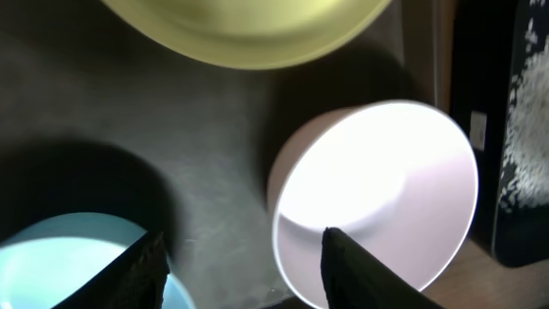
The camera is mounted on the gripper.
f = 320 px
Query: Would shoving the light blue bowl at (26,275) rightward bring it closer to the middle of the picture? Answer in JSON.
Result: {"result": "yes"}
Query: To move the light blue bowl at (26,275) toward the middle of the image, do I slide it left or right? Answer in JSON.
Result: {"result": "right"}
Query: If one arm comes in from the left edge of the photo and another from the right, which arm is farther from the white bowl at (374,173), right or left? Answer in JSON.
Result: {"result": "left"}
